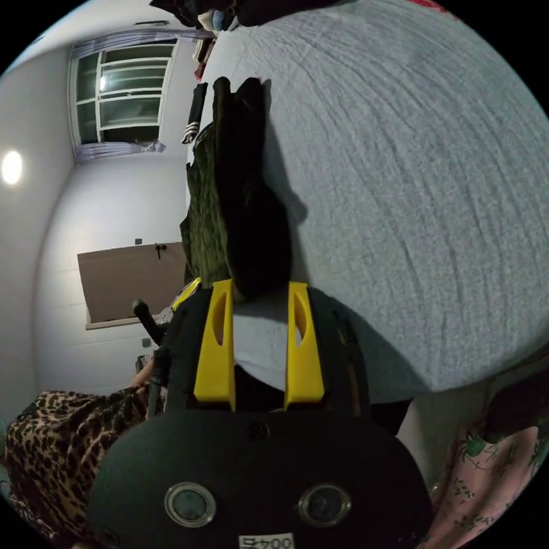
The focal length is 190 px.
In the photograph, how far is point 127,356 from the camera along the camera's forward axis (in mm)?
1790

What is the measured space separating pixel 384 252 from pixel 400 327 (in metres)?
0.047

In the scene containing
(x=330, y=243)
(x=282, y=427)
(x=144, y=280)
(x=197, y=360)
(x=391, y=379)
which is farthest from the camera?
(x=144, y=280)

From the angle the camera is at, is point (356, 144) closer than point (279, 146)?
Yes

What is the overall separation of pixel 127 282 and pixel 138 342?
789mm

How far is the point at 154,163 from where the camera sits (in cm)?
295.2

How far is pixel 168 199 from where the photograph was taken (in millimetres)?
2862

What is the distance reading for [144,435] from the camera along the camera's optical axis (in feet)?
0.110

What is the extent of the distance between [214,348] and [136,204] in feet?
11.978

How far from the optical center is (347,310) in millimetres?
132

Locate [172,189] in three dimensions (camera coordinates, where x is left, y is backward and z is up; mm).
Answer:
(1839, -2954, 1609)

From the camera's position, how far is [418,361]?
0.084 meters

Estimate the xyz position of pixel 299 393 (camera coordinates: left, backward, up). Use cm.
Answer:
(-1.0, -6.0, -4.3)

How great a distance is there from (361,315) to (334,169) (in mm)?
109

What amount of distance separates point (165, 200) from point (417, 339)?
366.3 cm

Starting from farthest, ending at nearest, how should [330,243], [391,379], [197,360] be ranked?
1. [330,243]
2. [391,379]
3. [197,360]

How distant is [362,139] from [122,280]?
256.1 cm

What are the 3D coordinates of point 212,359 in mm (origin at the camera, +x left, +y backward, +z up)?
(25, -68, -34)

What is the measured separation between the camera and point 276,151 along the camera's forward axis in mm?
188

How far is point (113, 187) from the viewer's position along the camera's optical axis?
2456 mm

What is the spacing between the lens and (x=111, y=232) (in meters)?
2.257

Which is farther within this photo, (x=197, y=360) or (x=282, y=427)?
(x=197, y=360)
